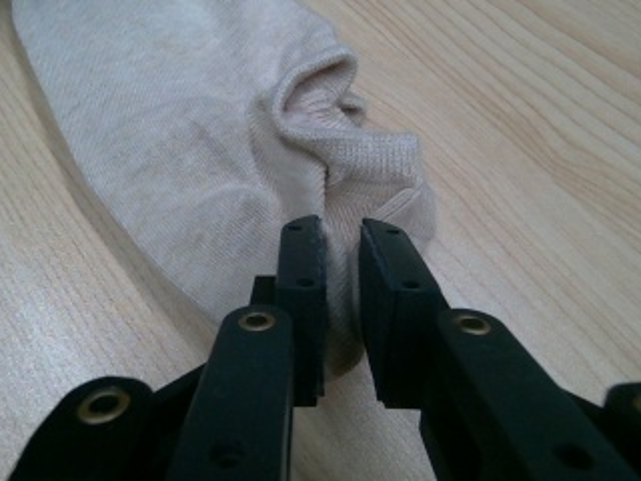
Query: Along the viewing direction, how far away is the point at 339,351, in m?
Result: 0.095 metres.
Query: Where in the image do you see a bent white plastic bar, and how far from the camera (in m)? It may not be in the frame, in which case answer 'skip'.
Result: skip
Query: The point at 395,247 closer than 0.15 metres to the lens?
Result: Yes.
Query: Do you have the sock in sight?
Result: Yes.
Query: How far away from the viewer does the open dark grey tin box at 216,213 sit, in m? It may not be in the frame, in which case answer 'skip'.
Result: skip
